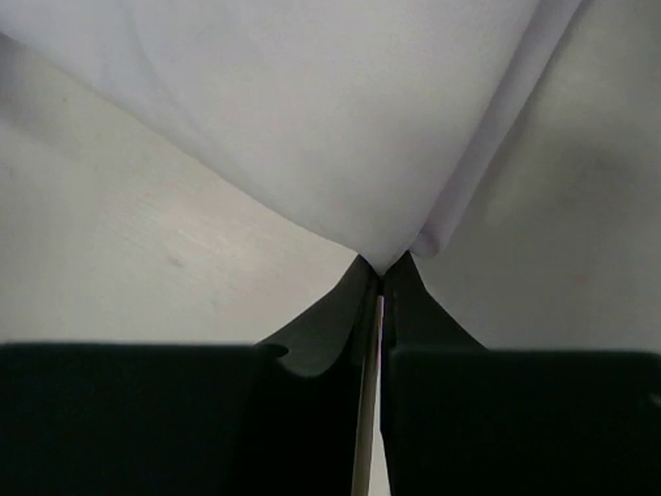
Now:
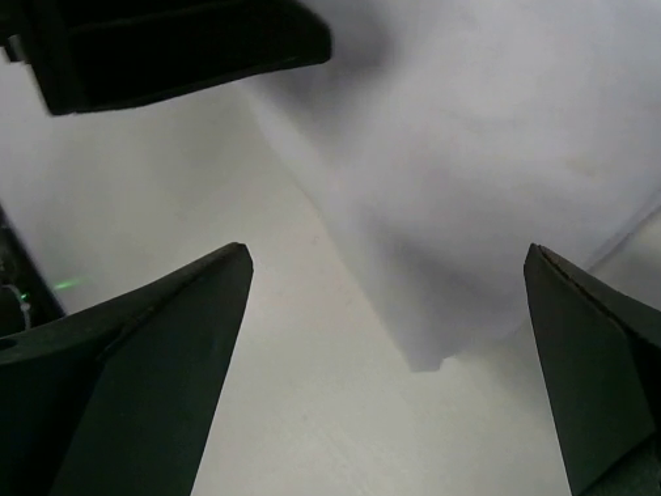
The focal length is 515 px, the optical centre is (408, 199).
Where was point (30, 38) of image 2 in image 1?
moved
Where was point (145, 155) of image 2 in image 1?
out of view
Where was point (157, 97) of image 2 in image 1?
moved
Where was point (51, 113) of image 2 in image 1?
moved
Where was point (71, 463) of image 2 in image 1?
on the gripper
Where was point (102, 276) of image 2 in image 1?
out of view
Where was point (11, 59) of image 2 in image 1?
out of view
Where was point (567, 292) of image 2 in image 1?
on the gripper
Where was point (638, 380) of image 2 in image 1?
on the gripper
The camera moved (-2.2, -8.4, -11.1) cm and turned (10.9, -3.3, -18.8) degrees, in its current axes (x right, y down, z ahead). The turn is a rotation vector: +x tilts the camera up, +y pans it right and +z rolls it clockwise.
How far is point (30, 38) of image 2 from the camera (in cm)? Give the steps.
Match in image 1: it moved, so can't triangulate
Depth by eye: about 12.5 cm
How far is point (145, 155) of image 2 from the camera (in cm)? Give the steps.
Match in image 1: out of view, so can't triangulate
Depth by eye: about 39.0 cm
